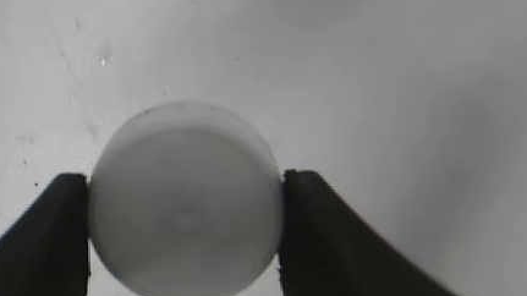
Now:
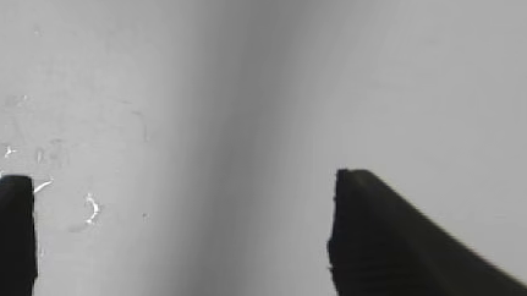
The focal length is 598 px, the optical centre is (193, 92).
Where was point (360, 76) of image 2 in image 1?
out of view
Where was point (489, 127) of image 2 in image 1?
out of view
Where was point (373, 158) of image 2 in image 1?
out of view
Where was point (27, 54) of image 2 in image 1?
[337, 150]
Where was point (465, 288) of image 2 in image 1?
on the gripper
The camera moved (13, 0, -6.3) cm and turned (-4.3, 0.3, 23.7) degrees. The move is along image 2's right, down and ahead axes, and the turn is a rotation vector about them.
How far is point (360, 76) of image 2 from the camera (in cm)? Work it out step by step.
In image 1: out of view, so can't triangulate
Depth by eye ≈ 28.9 cm
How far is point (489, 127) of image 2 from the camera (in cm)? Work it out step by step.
In image 1: out of view, so can't triangulate
Depth by eye ≈ 29.7 cm
